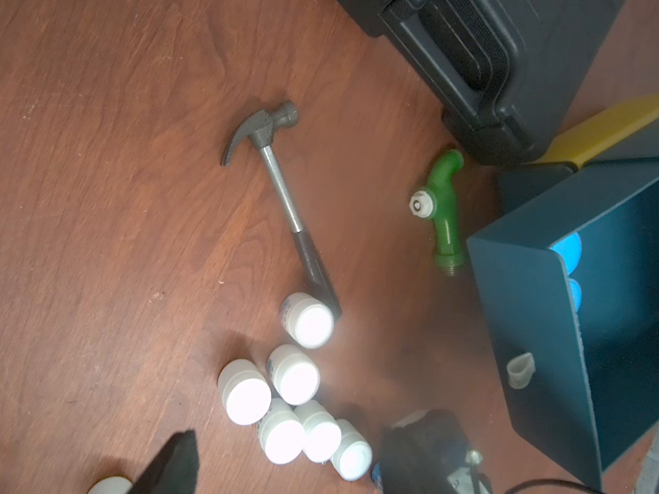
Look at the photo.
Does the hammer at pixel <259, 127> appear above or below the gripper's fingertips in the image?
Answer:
Above.
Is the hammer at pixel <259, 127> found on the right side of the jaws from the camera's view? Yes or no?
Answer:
No.
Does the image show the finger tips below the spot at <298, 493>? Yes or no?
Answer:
No.
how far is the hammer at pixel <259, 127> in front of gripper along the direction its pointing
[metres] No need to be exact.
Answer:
0.20
